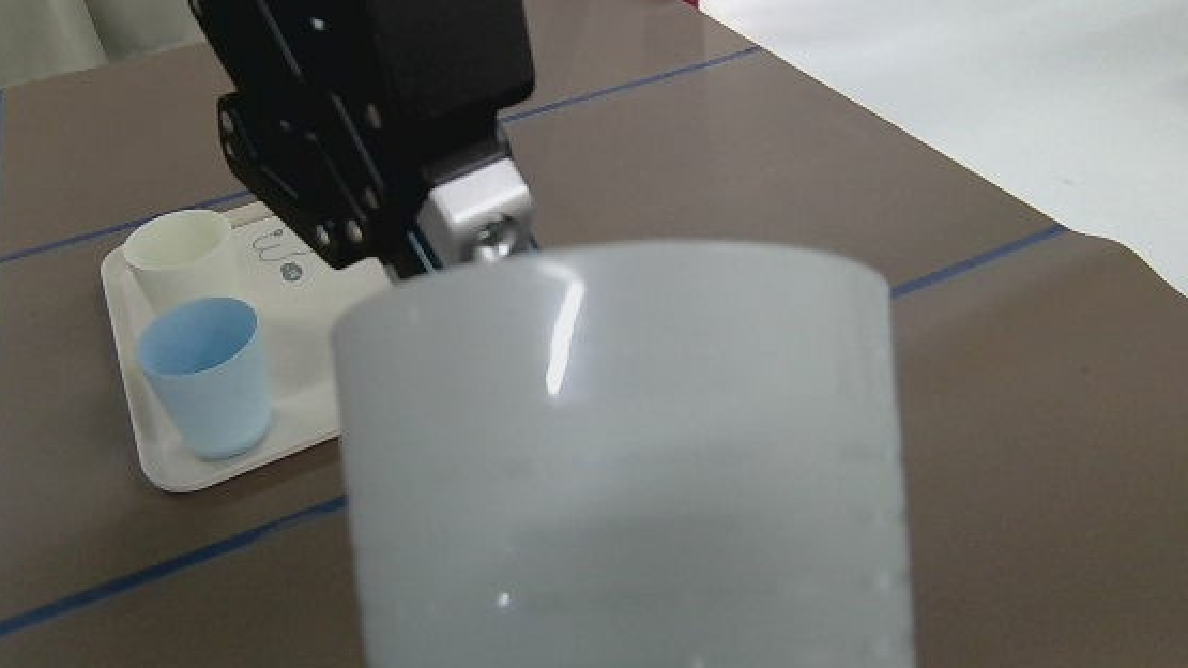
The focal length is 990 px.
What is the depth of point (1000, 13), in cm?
134.4
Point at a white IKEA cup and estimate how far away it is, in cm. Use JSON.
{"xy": [623, 469], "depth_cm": 11.7}
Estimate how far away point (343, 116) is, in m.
0.200
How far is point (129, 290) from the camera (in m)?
0.810
